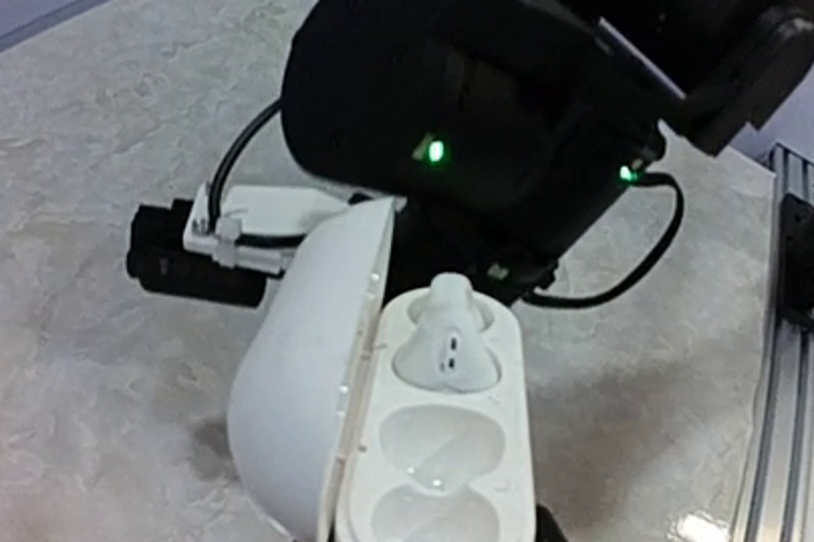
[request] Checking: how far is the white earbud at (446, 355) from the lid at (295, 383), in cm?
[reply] 2.5
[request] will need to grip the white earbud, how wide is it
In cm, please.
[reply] 1.3
